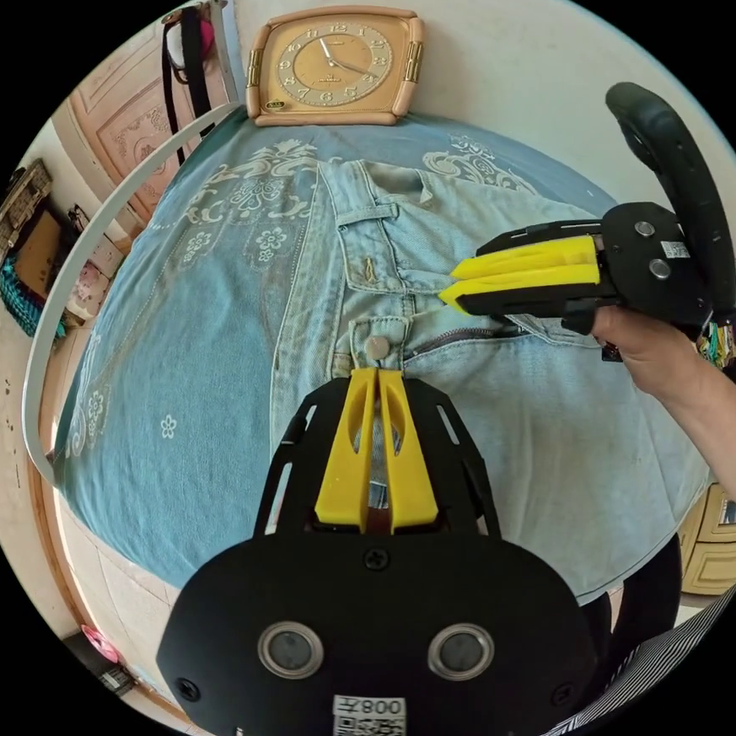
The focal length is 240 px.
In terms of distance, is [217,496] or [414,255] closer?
[217,496]

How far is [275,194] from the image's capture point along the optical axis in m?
0.24

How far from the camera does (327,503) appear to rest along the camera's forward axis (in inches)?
2.43

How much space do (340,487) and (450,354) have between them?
0.471ft

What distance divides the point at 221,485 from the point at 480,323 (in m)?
0.24

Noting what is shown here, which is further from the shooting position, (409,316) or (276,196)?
(276,196)

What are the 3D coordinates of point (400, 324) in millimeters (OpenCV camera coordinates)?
(25, -34, 182)

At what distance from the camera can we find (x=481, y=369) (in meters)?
0.18

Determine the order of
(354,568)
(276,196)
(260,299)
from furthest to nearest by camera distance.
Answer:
(276,196), (260,299), (354,568)

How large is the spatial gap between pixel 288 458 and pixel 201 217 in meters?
0.34

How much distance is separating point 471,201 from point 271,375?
29.5cm

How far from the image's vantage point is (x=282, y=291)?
200 mm

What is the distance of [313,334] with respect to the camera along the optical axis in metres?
0.18

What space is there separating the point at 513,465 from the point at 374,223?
0.24m

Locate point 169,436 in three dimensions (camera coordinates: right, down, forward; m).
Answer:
(-0.172, 0.056, 0.157)

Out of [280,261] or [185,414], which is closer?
[185,414]

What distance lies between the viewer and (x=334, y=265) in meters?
0.20

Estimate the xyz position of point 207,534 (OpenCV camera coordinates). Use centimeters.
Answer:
(-13.0, 13.0, 13.5)

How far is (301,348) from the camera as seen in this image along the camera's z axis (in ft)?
0.58

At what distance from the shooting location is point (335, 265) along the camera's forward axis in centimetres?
20.1

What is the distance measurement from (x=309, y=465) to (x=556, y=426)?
197 millimetres

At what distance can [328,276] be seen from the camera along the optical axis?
19.8 centimetres

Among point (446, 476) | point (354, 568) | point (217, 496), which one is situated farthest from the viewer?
point (217, 496)
